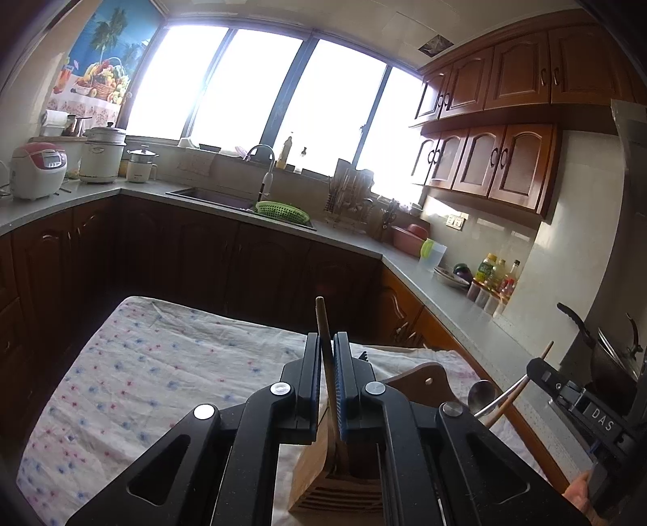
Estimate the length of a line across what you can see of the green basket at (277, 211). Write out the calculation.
Actual size ≈ 29.0 cm
Edge pixels: (255, 205), (309, 218)
Size in the image = √((309 - 255)² + (218 - 205)²) = 56 px
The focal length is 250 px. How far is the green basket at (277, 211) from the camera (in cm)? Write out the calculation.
Depth = focal length · actual size / size in the image = 250 · 29.0 / 56 = 129.5 cm
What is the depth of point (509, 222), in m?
1.050
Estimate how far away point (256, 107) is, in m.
1.459
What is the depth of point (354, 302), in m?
1.301
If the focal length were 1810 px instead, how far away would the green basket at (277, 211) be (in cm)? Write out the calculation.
Depth = focal length · actual size / size in the image = 1810 · 29.0 / 56 = 937.3 cm
